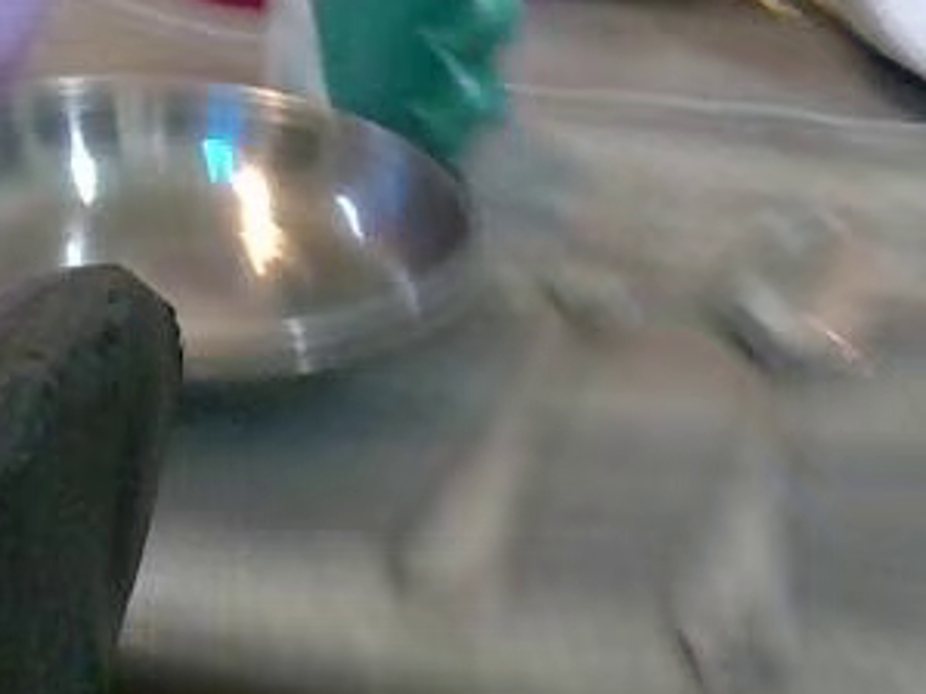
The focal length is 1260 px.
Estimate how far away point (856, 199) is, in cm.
45.8
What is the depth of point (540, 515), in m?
0.264
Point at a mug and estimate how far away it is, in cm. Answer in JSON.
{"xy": [416, 4], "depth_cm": 35.6}
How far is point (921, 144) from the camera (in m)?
0.526
